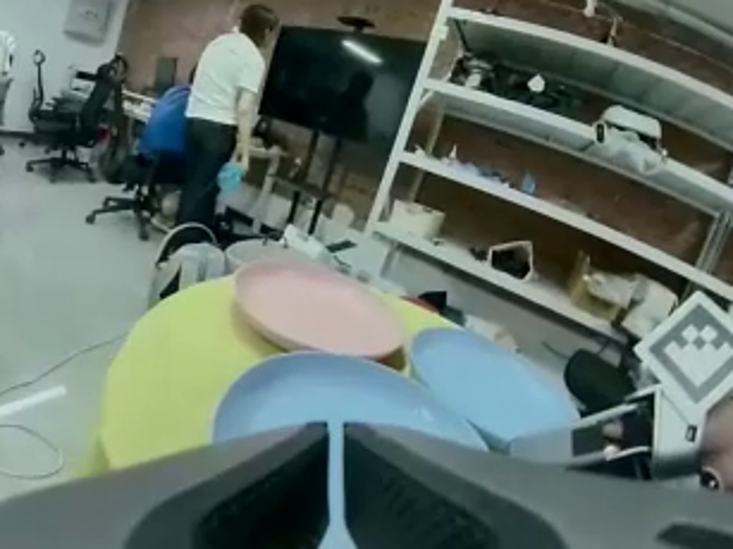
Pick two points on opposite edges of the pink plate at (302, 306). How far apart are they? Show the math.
Actual span: about 23.8 cm
Opposite edges: (237, 298), (394, 316)
Span in pixels = sqrt((394 - 237)^2 + (316 - 298)^2) = 158 px
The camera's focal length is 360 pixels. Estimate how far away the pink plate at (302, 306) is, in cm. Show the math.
Distance from the camera = focal length * actual span / span in pixels = 360 * 23.8 / 158 = 54.2 cm
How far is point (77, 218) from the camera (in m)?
2.213
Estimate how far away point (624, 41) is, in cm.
175.9
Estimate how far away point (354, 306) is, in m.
0.575
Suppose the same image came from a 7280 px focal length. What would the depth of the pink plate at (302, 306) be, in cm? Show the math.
Distance from the camera = focal length * actual span / span in pixels = 7280 * 23.8 / 158 = 1096.6 cm
